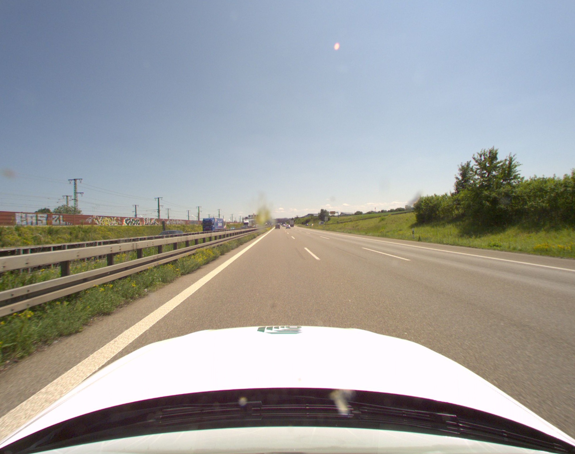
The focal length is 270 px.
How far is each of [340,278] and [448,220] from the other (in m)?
34.9

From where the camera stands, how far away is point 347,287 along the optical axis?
6546mm

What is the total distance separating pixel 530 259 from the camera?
1153cm

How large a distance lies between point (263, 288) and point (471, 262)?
28.3 feet

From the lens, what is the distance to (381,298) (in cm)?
551

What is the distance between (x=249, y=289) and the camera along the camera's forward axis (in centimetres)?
638

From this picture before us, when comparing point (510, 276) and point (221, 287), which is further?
point (510, 276)

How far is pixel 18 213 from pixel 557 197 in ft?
206

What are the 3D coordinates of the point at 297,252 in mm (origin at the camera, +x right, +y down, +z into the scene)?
(496, 1388, 14944)

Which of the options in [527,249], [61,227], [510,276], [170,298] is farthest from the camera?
[61,227]

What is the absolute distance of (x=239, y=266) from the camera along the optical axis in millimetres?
10003

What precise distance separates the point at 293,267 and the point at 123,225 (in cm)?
6779

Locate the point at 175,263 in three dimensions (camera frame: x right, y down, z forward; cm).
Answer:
(-387, 123, 917)

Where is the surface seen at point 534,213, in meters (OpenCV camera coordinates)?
(20.38, -1.09, 23.44)

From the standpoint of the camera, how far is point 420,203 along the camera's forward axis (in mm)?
43552

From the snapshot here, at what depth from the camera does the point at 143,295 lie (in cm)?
583

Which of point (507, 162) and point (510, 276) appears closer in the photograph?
point (510, 276)

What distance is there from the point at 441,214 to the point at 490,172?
1400cm

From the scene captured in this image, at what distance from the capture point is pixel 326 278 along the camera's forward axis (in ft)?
25.1

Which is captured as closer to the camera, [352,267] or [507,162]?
[352,267]

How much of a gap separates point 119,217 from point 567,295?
240 ft

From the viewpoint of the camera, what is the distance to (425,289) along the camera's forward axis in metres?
6.29

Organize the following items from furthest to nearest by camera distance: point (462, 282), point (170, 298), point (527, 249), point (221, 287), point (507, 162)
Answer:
point (507, 162), point (527, 249), point (462, 282), point (221, 287), point (170, 298)
